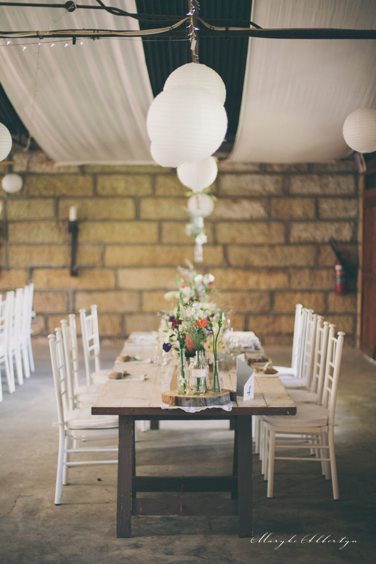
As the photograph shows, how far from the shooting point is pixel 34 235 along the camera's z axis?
7613mm

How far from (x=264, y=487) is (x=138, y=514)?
0.94 meters

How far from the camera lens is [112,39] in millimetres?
4832

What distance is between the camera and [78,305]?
7.64 meters

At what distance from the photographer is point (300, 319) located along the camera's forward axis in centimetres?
439

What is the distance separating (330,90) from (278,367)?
112 inches

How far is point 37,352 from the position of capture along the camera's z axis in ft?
23.8

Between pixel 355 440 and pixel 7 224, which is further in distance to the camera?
pixel 7 224

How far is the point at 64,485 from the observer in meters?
3.30

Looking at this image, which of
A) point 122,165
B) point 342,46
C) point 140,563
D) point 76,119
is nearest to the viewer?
point 140,563

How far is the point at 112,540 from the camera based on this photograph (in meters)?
2.65

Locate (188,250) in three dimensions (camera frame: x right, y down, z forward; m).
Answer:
(0.01, -0.46, 7.58)

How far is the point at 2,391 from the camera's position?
542 centimetres

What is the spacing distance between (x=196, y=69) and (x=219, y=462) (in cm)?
252

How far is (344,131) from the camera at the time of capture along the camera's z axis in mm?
4652

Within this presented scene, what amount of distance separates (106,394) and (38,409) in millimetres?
2251

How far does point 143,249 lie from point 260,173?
2005 mm

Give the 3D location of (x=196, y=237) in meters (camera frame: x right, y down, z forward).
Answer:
(0.11, -0.63, 7.44)

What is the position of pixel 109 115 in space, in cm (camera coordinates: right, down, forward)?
(-91, -192, 607)

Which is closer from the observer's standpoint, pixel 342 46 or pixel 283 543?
pixel 283 543

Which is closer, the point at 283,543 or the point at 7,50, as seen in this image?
the point at 283,543

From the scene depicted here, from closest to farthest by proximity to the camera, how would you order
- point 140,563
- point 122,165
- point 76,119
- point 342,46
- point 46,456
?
point 140,563 → point 46,456 → point 342,46 → point 76,119 → point 122,165

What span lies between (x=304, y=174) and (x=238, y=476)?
220 inches
